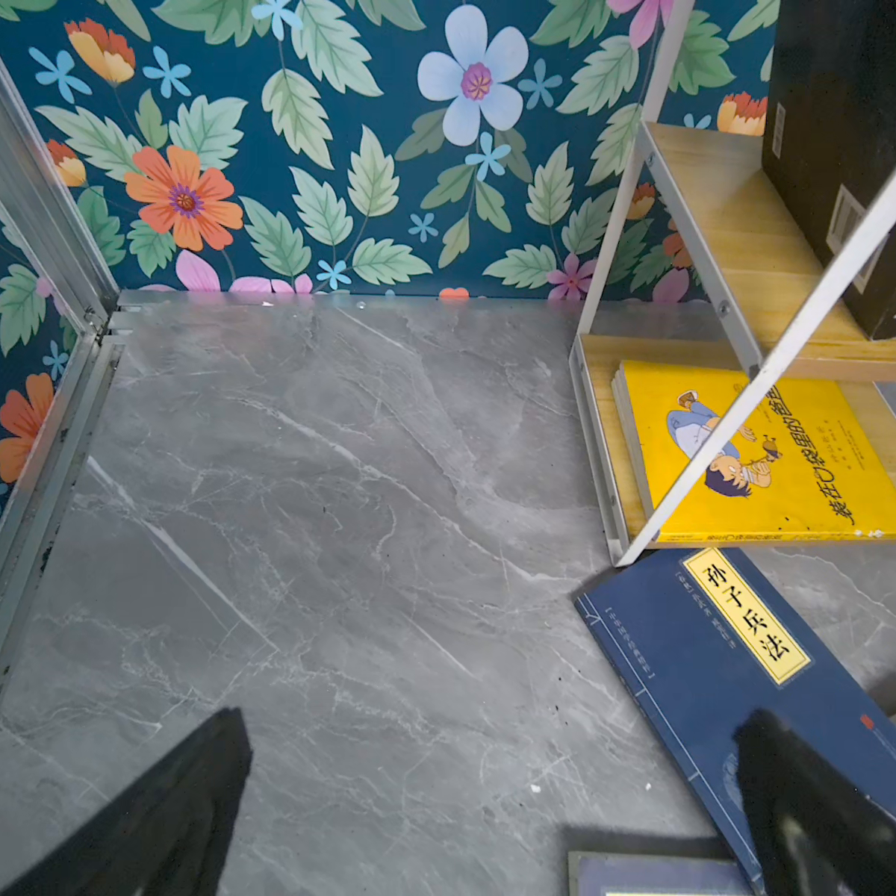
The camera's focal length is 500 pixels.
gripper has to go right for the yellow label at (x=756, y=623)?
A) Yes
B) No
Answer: A)
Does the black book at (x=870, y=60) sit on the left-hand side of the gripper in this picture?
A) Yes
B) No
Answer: B)
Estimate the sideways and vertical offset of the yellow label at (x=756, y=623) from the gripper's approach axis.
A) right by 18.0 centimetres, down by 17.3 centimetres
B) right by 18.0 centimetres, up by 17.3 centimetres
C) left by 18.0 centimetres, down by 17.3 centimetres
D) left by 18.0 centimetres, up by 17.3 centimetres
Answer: A)
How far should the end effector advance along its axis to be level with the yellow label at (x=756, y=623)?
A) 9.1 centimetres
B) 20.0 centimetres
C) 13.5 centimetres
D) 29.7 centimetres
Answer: B)
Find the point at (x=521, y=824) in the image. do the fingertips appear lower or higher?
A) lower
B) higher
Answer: B)
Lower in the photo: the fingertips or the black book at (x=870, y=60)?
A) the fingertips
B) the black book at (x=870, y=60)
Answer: A)
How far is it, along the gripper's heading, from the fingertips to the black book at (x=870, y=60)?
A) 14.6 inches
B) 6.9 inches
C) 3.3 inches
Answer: B)
